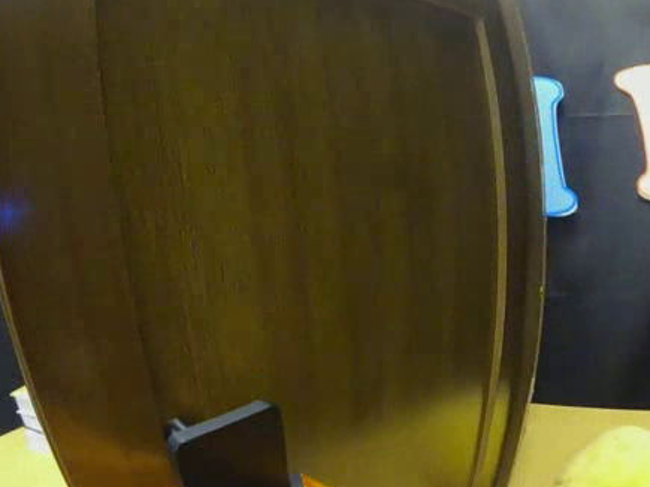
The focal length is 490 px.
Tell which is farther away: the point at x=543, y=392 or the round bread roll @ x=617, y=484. the point at x=543, y=392
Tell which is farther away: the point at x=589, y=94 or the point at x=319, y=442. the point at x=589, y=94
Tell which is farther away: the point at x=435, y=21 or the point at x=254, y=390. the point at x=435, y=21
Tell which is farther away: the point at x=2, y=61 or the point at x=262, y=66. the point at x=262, y=66
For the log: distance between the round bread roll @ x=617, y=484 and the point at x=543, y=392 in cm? 52.6 centimetres
